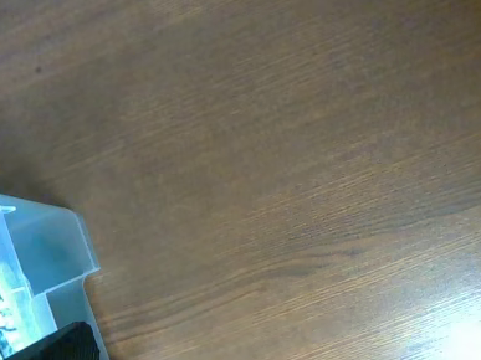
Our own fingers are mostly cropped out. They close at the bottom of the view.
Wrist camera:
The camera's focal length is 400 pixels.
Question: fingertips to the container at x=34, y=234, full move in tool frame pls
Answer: 19.0 centimetres left, 7.7 centimetres down, 18.5 centimetres forward

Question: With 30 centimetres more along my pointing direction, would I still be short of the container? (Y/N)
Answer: N

